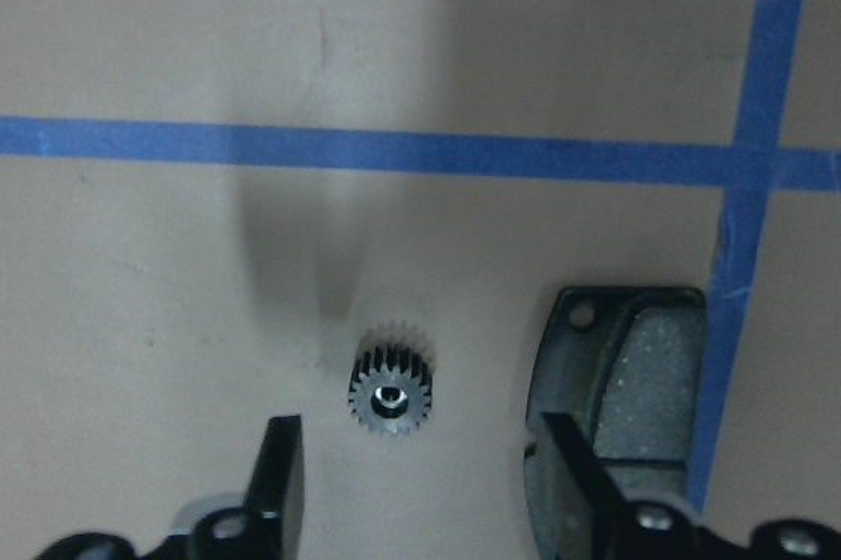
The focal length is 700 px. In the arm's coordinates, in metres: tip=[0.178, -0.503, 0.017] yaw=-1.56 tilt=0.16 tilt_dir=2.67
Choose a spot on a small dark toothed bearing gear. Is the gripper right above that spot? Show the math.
Small dark toothed bearing gear: pixel (388, 394)
Where the gripper would land: (418, 407)
Offset right in the picture ≈ -0.008 m
Offset up in the picture ≈ 0.001 m
Picture right, in the arm's axes = (cos(yaw), sin(yaw)) = (cos(-1.56), sin(-1.56)) = (0.011, -1.000)
Picture up, in the arm's axes = (-sin(yaw), cos(yaw)) = (1.000, 0.011)
Move = offset right × picture right + offset up × picture up = -0.008 × (0.011, -1.000) + 0.001 × (1.000, 0.011) = (0.001, 0.008) m
Target = tip + move = (0.178, -0.503) + (0.001, 0.008) = (0.179, -0.495) m
Length of the move = √(0.001² + 0.008²) = 0.008 m
Lined up (within 0.02 m)? 0.008 < 0.02, so yes
